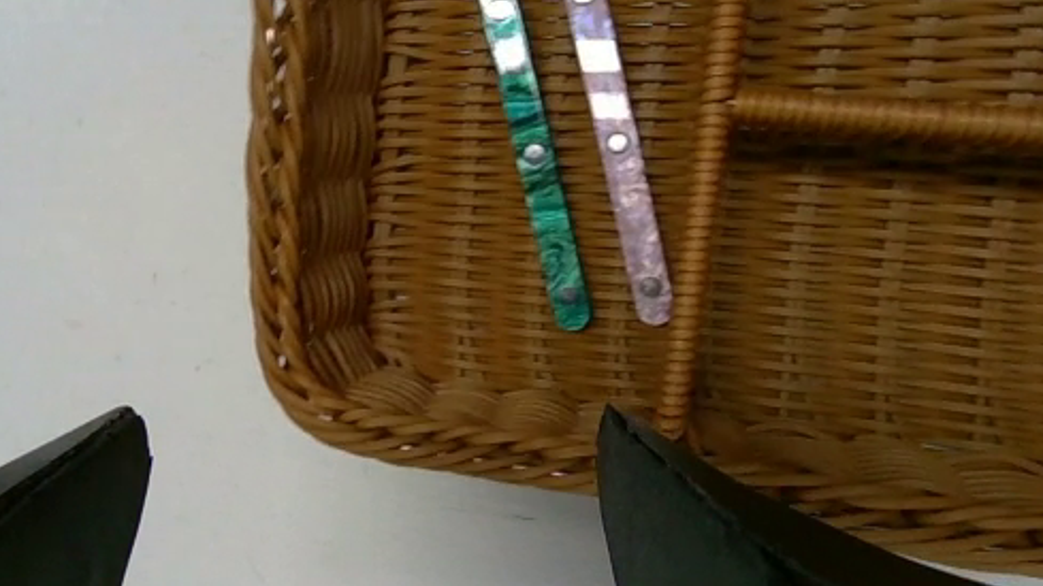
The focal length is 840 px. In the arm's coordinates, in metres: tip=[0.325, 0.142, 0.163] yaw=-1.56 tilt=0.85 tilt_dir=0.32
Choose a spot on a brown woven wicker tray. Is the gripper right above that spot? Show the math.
Brown woven wicker tray: at (871, 352)
Going straight down, the gripper lands at: (527, 349)
Offset right in the image ≈ 0.104 m
Offset up in the image ≈ 0.003 m
Image right, in the arm's axes = (cos(yaw), sin(yaw)) = (cos(-1.56), sin(-1.56)) = (0.011, -1.000)
Image up, in the arm's axes = (-sin(yaw), cos(yaw)) = (1.000, 0.011)
Move = offset right × image right + offset up × image up = 0.104 × (0.011, -1.000) + 0.003 × (1.000, 0.011) = (0.004, -0.104) m
New position = tip + move = (0.325, 0.142) + (0.004, -0.104) = (0.329, 0.038) m
Distance to move = √(0.004² + (-0.104)²) = 0.104 m
Lined up (within 0.02 m)? 0.104 ≥ 0.02, so no
